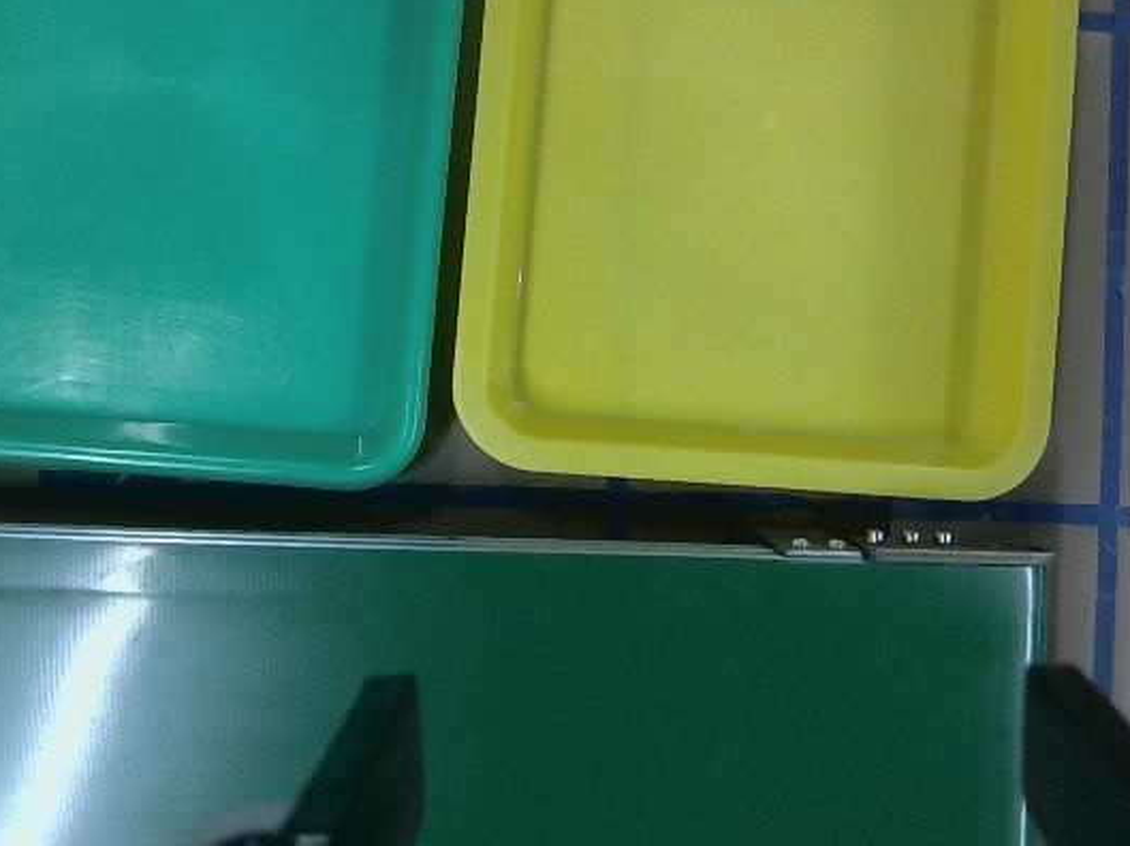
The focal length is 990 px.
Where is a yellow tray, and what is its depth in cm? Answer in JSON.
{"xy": [772, 174], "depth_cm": 45.9}
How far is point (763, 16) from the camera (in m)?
0.460
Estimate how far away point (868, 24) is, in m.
0.465
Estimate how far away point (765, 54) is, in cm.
46.0
